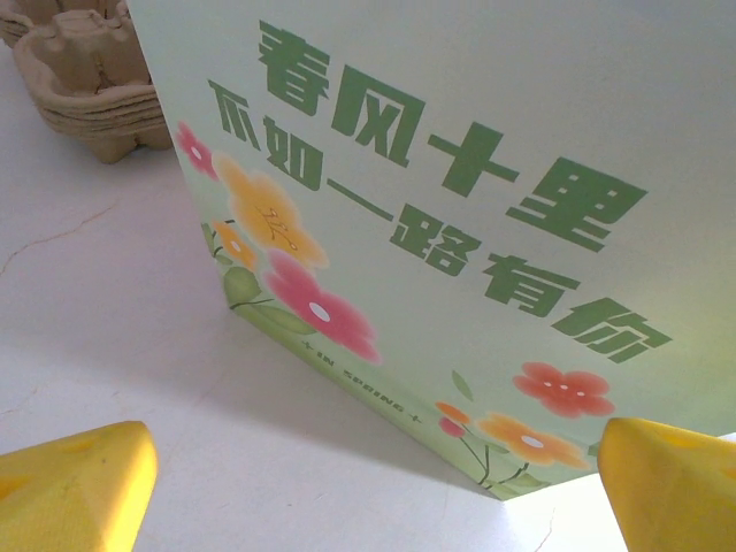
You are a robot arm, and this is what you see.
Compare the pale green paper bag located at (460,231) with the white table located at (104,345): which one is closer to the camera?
Should be the pale green paper bag.
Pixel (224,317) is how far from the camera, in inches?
Estimated at 12 inches.
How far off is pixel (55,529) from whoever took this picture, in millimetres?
Somewhere near 67 millimetres.
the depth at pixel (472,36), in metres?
About 0.08 metres from the camera.
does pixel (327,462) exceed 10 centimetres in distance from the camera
yes
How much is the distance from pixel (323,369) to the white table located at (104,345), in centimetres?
13 centimetres
